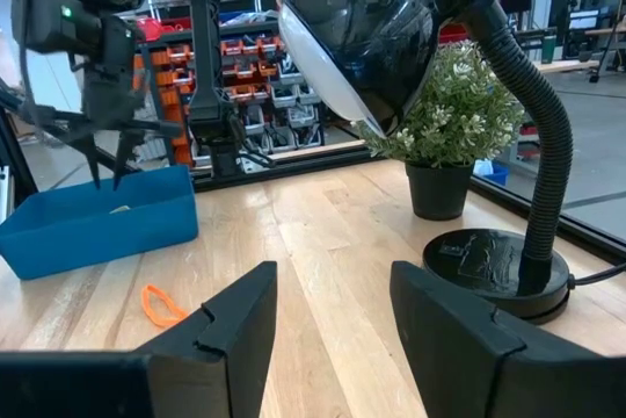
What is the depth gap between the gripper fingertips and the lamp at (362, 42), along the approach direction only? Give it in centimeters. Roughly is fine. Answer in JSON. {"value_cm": 15}
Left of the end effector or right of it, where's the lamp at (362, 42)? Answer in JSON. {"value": "right"}
